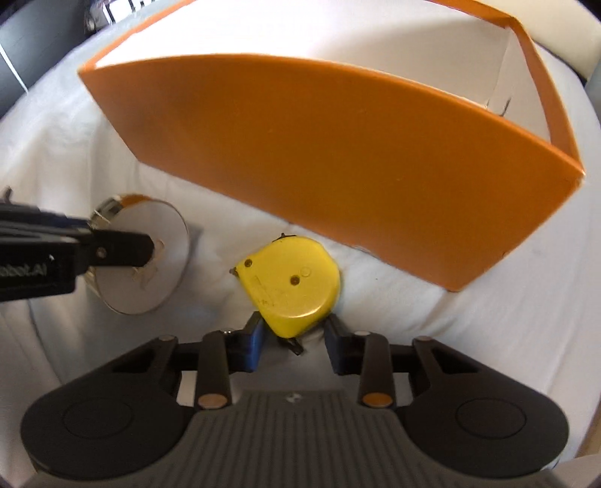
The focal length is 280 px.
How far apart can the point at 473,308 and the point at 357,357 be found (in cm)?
10.2

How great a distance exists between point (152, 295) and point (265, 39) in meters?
0.315

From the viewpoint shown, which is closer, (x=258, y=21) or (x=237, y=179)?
(x=237, y=179)

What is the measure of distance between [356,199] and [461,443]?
0.106m

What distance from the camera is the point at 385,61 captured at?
23.6cm

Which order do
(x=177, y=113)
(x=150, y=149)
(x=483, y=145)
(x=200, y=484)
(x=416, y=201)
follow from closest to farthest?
(x=200, y=484) < (x=483, y=145) < (x=416, y=201) < (x=177, y=113) < (x=150, y=149)

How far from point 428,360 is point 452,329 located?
9.2 cm

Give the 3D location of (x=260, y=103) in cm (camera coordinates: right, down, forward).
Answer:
(-1.4, -5.8, 9.7)

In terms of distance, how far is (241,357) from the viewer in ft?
0.308

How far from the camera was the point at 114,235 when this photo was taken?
0.357 feet

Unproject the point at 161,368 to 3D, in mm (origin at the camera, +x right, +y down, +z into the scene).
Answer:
(-37, 31, 65)

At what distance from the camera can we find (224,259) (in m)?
0.178

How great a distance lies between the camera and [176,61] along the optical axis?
9.1 centimetres

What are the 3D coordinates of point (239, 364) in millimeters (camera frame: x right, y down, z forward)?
(-21, 40, 94)

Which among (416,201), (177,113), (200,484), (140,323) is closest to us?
(200,484)

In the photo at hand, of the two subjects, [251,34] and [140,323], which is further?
[251,34]

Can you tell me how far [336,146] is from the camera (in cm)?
10.0

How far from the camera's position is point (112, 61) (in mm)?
149

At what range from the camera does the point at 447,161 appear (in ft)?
0.258

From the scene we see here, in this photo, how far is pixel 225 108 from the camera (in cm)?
11.0

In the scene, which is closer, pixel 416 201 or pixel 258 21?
pixel 416 201

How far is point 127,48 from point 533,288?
36.6cm

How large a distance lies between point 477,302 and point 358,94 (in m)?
0.143
